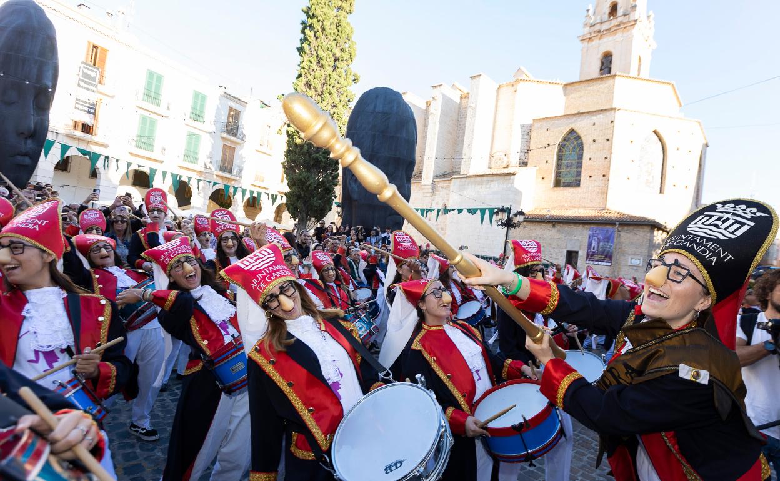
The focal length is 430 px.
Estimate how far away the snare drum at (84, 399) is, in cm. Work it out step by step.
Opposite edges: (59, 383), (105, 416)
Physical span ≈ 33.1 cm
Span in pixels = √((105 − 59)² + (416 − 383)²) = 57 px
Distance from the camera = focal length × physical span ÷ span in pixels = 430 × 33.1 ÷ 57 = 249.7 cm
